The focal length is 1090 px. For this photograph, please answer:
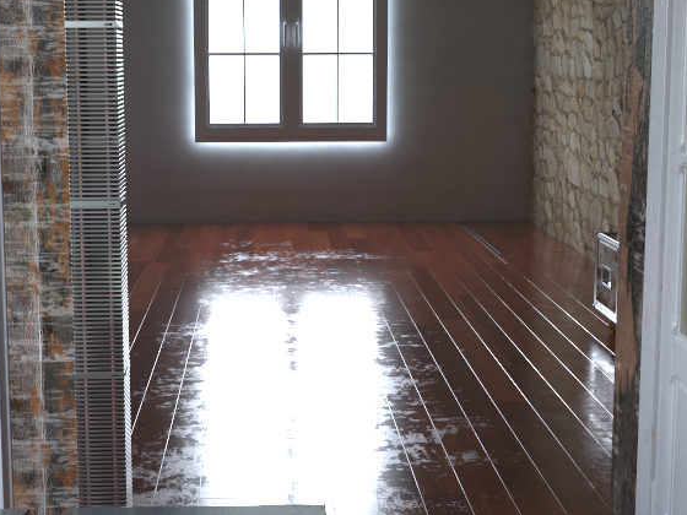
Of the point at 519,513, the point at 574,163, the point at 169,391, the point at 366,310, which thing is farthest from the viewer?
the point at 574,163

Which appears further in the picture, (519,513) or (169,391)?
(169,391)

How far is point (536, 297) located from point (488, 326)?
79 cm

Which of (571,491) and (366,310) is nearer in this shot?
(571,491)

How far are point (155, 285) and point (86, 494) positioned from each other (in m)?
4.18

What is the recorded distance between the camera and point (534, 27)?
29.3 ft

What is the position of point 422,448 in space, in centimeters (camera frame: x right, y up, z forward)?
(28, -69, 400)

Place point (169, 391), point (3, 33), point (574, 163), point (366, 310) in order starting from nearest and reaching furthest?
point (3, 33)
point (169, 391)
point (366, 310)
point (574, 163)

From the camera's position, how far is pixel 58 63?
7.78 feet

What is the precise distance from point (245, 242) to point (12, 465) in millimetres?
5629

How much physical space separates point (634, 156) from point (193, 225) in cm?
627

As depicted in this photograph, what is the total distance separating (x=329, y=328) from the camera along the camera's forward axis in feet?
18.6

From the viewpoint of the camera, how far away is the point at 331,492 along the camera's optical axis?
360cm

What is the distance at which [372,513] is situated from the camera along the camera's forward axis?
11.3 feet

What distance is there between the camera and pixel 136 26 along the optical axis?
8.72 metres

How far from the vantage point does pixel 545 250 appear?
788cm

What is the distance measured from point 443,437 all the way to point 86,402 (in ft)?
6.27

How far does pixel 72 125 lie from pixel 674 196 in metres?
1.45

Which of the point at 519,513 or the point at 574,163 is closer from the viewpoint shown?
the point at 519,513

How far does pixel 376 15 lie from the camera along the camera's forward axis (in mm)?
8738

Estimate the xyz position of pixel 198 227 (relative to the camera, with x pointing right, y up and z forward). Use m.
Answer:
(-1.19, 0.25, 8.82)

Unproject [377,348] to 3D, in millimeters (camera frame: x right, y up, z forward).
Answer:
(161, -437, 5289)

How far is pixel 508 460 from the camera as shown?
3893 millimetres
